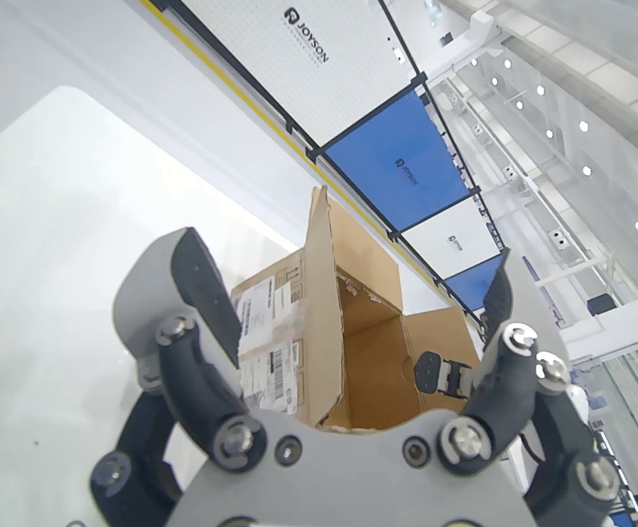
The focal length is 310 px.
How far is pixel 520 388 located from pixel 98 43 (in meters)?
1.964

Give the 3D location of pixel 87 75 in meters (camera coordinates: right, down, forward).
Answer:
(-0.975, -0.778, 1.241)

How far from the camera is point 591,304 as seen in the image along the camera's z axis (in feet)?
16.101

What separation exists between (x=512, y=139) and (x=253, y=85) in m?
6.444

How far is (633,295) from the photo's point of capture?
15.569ft

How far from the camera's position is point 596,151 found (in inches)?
186.02

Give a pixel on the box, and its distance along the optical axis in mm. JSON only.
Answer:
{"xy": [370, 339], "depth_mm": 647}

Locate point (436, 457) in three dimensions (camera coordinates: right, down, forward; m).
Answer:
(0.022, 0.037, 0.058)

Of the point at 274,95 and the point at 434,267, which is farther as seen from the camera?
the point at 434,267

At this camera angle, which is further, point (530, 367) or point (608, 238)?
point (608, 238)

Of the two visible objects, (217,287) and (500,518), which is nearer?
(500,518)

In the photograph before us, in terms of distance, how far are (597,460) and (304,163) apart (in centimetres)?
273.7

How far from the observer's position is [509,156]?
600.9 centimetres

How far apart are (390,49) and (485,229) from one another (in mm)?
2569

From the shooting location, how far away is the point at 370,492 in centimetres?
5.5

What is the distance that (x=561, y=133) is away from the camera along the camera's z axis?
17.834 ft

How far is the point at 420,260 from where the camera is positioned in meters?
4.144

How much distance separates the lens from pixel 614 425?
4.771 metres
